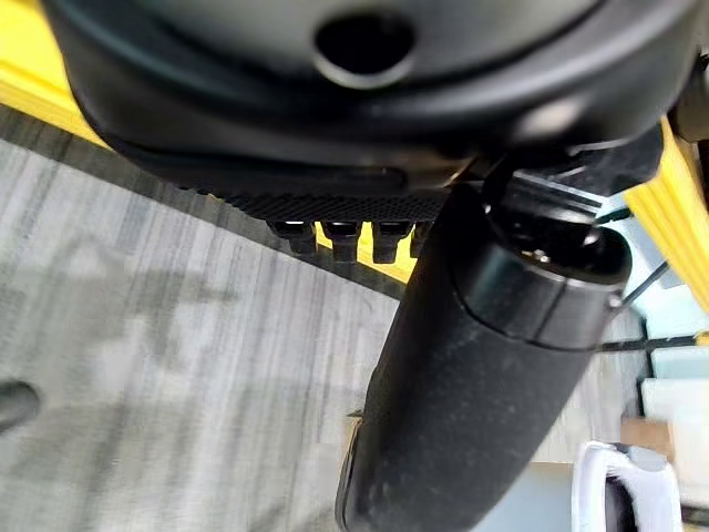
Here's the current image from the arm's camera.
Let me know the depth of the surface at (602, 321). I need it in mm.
65
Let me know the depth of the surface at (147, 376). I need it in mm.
520
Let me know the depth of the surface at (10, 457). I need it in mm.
416
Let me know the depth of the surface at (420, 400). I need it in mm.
77
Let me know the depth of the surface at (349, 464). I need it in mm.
101
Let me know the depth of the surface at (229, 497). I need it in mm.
569
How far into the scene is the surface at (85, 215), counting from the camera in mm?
497
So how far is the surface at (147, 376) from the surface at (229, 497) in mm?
246
